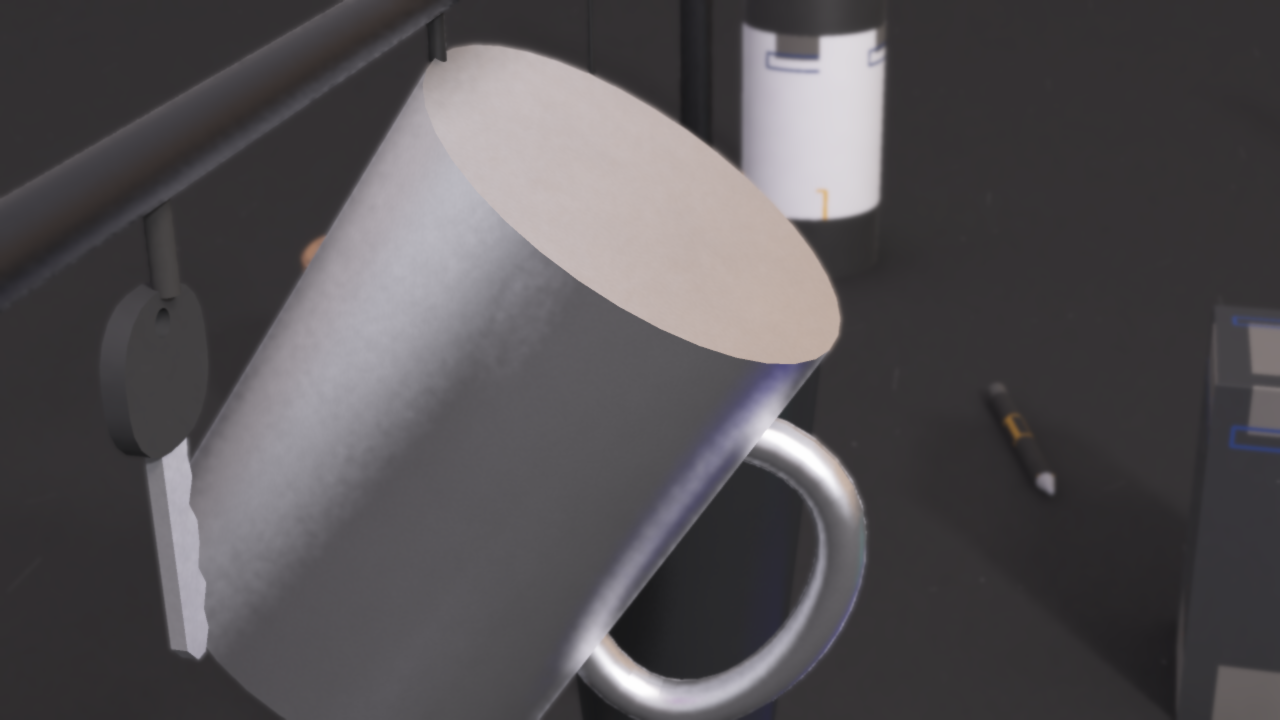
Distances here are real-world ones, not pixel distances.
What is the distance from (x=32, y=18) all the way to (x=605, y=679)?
5.594 feet

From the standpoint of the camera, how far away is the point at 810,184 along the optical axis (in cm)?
115.8

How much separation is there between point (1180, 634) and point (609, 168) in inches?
19.39

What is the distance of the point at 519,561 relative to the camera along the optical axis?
1.081 feet

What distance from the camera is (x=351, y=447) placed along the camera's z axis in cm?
32.6

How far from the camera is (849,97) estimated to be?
1140 mm

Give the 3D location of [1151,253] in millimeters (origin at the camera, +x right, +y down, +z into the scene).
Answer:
(333, -69, 1218)

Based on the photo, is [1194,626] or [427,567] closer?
[427,567]

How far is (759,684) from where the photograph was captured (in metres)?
0.370

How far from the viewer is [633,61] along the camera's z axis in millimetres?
1711

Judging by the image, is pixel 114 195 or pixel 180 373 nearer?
pixel 114 195

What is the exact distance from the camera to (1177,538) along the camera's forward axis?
86.3 centimetres

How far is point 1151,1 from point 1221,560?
52.36 inches

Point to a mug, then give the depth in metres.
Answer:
(516,414), 0.313 metres

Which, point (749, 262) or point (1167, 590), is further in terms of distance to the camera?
point (1167, 590)

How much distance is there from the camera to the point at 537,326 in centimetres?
30.6

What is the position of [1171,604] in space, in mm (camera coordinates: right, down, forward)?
(229, 106, 808)

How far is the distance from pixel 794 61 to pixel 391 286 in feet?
2.756
